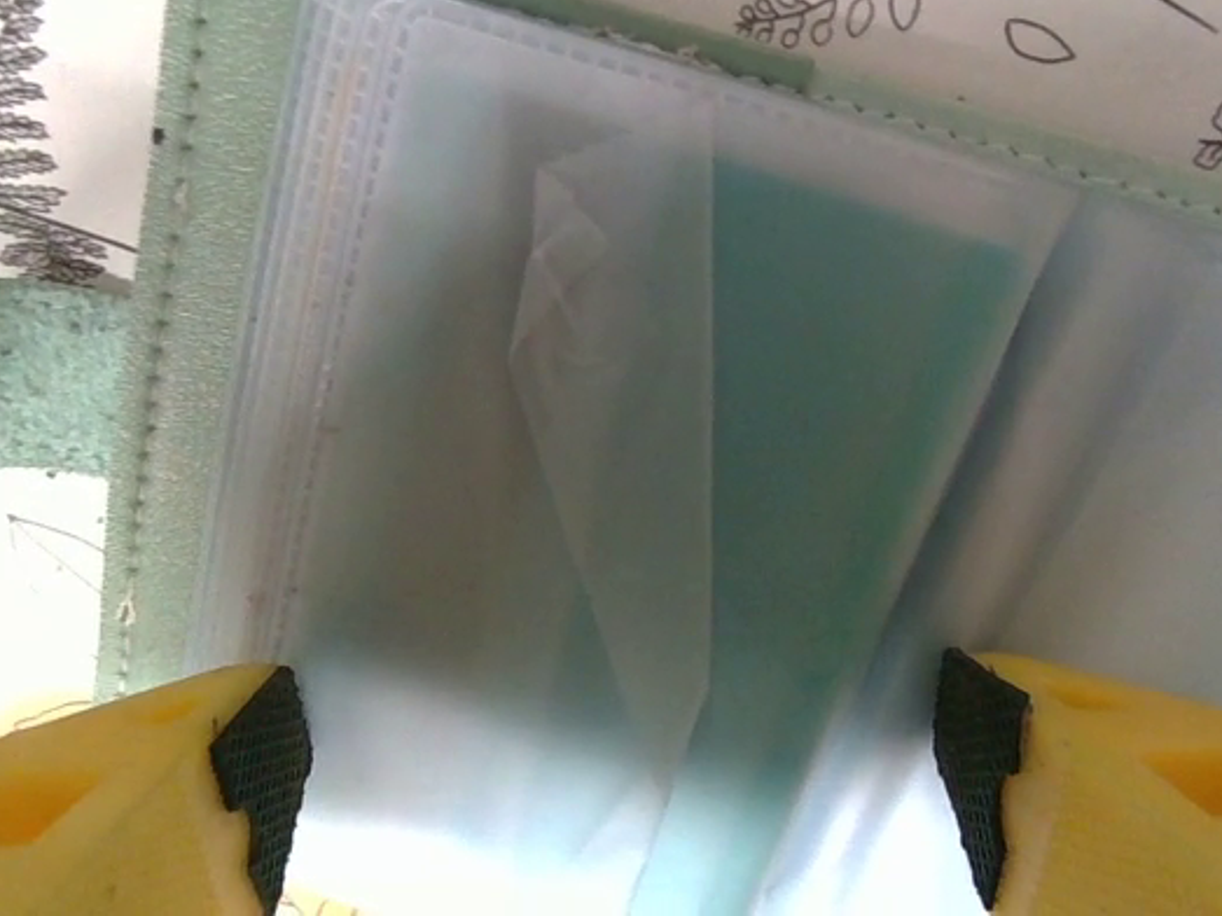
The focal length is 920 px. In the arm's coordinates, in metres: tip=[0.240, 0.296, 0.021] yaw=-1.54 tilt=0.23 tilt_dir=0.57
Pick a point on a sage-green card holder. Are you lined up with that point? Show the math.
Sage-green card holder: at (183, 262)
Where the gripper would land: (622, 694)
Offset right in the image ≈ -0.046 m
Offset up in the image ≈ 0.044 m
Image right, in the arm's axes = (cos(yaw), sin(yaw)) = (cos(-1.54), sin(-1.54)) = (0.031, -1.000)
Image up, in the arm's axes = (-sin(yaw), cos(yaw)) = (1.000, 0.031)
Move = offset right · image right + offset up · image up = -0.046 · (0.031, -1.000) + 0.044 · (1.000, 0.031) = (0.043, 0.047) m
New position = tip + move = (0.240, 0.296) + (0.043, 0.047) = (0.283, 0.343) m
Distance to move = √(0.043² + 0.047²) = 0.064 m
Lined up (within 0.02 m)? 0.064 ≥ 0.02, so no
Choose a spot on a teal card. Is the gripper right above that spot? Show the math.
Teal card: at (861, 356)
Where the gripper would land: (622, 694)
Offset right in the image ≈ 0.022 m
Offset up in the image ≈ 0.036 m
Image right, in the arm's axes = (cos(yaw), sin(yaw)) = (cos(-1.54), sin(-1.54)) = (0.031, -1.000)
Image up, in the arm's axes = (-sin(yaw), cos(yaw)) = (1.000, 0.031)
Move = offset right · image right + offset up · image up = 0.022 · (0.031, -1.000) + 0.036 · (1.000, 0.031) = (0.037, -0.021) m
New position = tip + move = (0.240, 0.296) + (0.037, -0.021) = (0.277, 0.275) m
Distance to move = √(0.037² + (-0.021)²) = 0.043 m
Lined up (within 0.02 m)? 0.043 ≥ 0.02, so no
